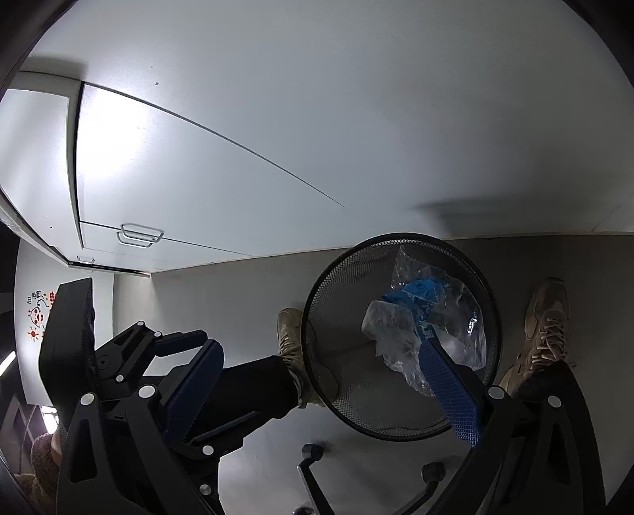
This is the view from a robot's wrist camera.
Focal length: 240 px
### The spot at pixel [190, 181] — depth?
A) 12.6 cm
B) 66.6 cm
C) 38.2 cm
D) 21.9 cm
D

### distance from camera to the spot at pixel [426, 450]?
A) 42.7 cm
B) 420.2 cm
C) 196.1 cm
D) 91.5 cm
A

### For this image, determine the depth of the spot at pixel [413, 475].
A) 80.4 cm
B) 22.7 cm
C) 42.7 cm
C

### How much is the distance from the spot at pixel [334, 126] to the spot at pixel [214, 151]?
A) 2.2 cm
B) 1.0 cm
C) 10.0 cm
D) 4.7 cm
C

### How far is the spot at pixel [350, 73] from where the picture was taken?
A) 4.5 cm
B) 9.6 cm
B

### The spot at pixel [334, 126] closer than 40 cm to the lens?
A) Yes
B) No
A

